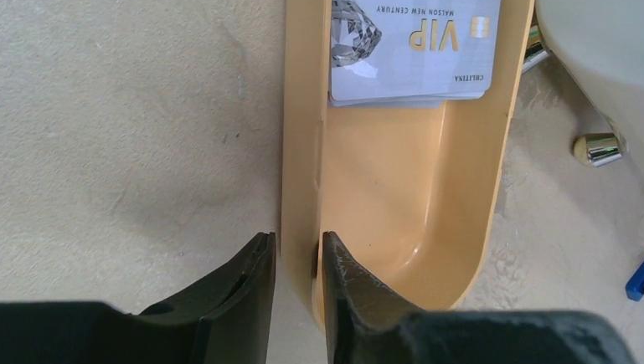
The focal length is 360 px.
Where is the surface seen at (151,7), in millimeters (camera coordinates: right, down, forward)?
(-62, -64, 129)

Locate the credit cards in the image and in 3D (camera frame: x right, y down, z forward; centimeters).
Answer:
[417, 42], at (3.8, -5.6, 14.3)

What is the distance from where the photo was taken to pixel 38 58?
0.119m

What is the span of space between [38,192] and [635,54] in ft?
0.732

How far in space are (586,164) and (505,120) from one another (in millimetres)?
155

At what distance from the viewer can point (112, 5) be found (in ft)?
0.404

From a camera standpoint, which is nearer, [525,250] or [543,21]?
[543,21]

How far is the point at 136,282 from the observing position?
0.508ft

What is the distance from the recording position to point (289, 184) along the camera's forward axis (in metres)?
0.155

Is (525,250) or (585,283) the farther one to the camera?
(585,283)

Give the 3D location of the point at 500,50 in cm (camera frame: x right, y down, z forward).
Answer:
(8.3, -6.1, 16.6)

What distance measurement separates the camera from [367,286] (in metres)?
0.088

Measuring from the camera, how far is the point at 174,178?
0.150 meters

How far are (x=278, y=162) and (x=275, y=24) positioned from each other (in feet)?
0.198

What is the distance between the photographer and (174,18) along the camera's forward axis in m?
0.133

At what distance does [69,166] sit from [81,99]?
0.082ft

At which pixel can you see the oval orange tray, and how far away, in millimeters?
[300, 142], 140 millimeters

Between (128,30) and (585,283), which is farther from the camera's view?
(585,283)

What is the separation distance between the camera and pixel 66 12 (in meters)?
0.118
